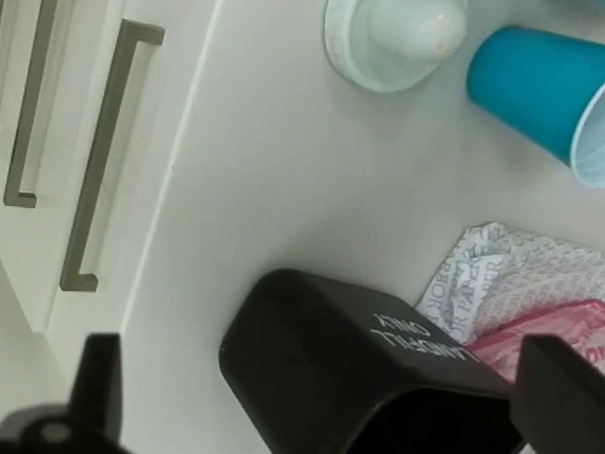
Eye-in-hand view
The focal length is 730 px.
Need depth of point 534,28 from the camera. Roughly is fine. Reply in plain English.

Somewhere near 24 inches.

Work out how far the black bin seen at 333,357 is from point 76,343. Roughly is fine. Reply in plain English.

Roughly 12 inches in a straight line.

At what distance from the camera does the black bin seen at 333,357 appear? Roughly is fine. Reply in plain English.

19 inches, roughly.

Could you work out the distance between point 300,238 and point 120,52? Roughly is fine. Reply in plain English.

Around 8 inches, point to point.

